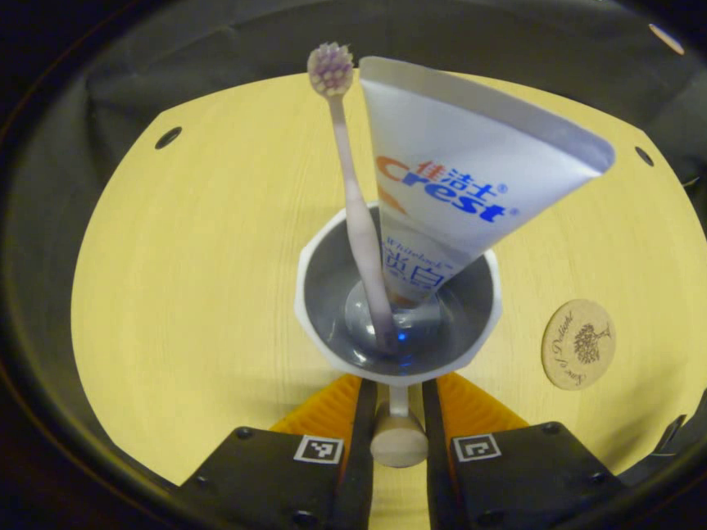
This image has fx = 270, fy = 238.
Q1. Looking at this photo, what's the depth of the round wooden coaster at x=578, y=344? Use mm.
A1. 157 mm

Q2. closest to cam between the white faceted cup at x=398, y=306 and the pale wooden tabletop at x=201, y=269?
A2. the white faceted cup

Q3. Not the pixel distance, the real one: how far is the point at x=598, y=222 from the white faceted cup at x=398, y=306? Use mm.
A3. 273 mm

